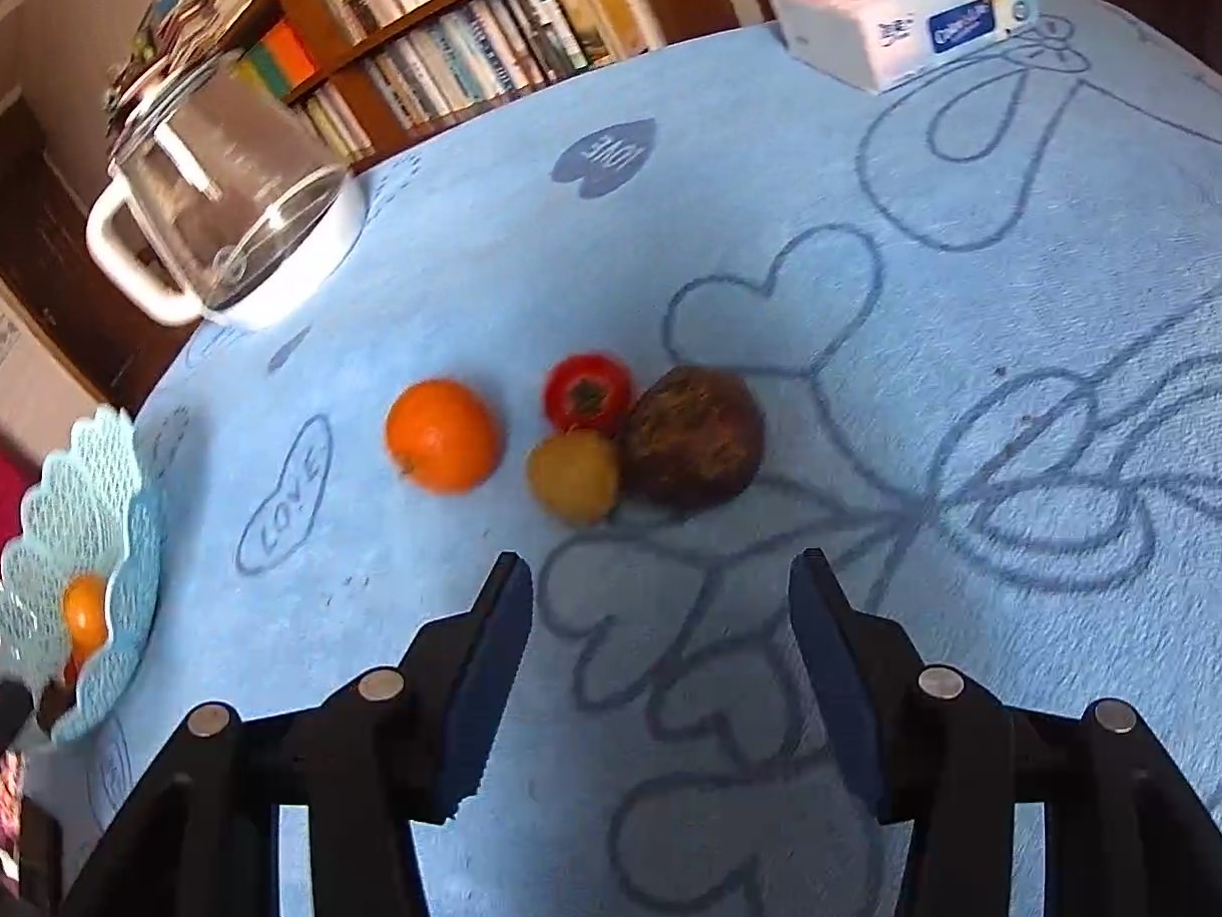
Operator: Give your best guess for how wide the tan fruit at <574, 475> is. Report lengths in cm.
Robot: 2.6 centimeters
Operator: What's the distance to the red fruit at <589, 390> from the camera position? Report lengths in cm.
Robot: 17.7 centimeters
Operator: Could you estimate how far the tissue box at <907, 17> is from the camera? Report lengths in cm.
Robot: 23.5 centimeters
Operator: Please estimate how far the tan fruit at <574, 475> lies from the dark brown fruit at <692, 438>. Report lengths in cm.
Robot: 3.4 centimeters
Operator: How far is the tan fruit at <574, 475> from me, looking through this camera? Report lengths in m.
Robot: 0.163 meters
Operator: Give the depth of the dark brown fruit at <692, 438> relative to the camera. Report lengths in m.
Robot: 0.156 meters
